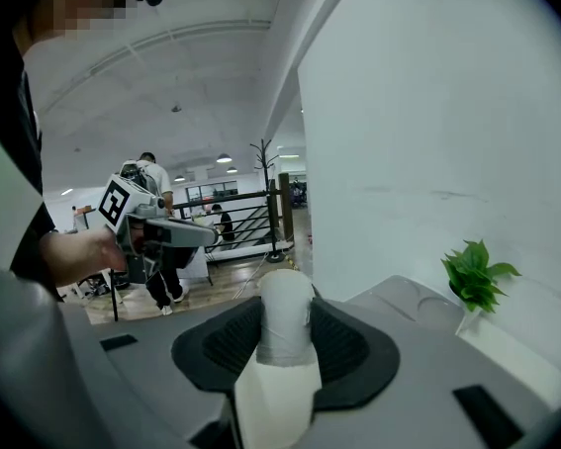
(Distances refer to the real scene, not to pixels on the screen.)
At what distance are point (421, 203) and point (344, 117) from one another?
56.6cm

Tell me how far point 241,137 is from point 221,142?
68.3 centimetres

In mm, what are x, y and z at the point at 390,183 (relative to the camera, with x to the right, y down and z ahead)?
(412, -156, 473)

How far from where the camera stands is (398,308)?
0.224 metres

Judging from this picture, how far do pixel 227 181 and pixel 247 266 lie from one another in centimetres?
350.0

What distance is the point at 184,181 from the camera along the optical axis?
186.63 inches

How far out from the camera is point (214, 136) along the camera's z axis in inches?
161.02

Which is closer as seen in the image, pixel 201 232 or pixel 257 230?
pixel 201 232

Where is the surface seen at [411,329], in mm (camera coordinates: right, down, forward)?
(222, 182, 171)

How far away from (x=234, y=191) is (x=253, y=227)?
2.553 m

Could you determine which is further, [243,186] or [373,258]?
[243,186]

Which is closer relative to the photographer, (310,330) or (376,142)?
(310,330)

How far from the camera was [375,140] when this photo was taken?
494mm

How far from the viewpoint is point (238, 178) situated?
481.7 cm

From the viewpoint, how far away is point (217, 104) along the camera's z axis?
2869 mm

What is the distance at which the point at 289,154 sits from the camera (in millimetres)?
4307

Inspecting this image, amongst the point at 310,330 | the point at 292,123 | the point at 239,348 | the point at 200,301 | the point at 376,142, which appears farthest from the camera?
the point at 292,123

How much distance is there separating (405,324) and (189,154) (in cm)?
578.3

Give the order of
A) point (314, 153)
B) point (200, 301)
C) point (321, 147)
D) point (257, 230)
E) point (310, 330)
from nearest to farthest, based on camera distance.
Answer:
point (310, 330) < point (321, 147) < point (314, 153) < point (200, 301) < point (257, 230)

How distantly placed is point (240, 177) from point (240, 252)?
3152 millimetres

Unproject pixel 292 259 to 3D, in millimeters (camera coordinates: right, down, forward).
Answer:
(186, 555, 2309)

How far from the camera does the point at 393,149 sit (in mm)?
424

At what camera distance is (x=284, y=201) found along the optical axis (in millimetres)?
2492
